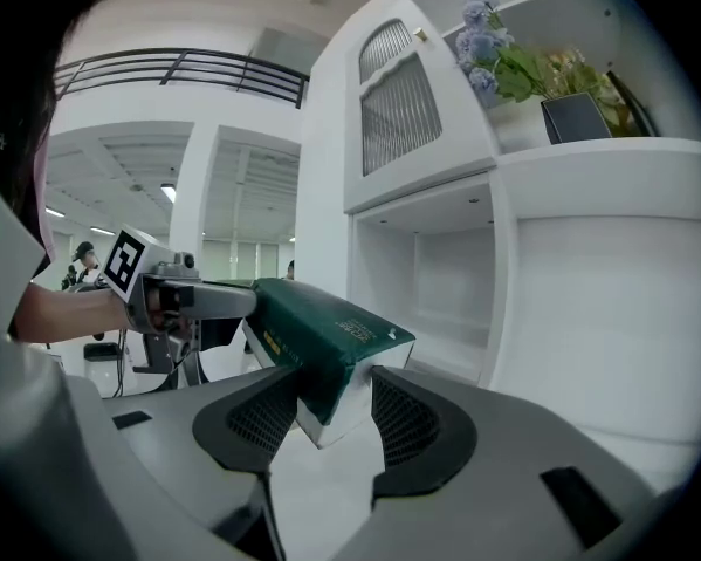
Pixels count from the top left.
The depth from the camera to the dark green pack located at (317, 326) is 104 mm.
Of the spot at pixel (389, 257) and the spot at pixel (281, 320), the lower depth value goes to the spot at pixel (281, 320).
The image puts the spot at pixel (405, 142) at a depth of 245 mm.
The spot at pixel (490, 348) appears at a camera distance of 171 mm.
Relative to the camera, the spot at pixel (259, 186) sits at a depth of 2537 mm.
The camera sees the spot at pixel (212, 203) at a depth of 2666 mm.
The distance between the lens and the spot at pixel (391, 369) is 92 mm.
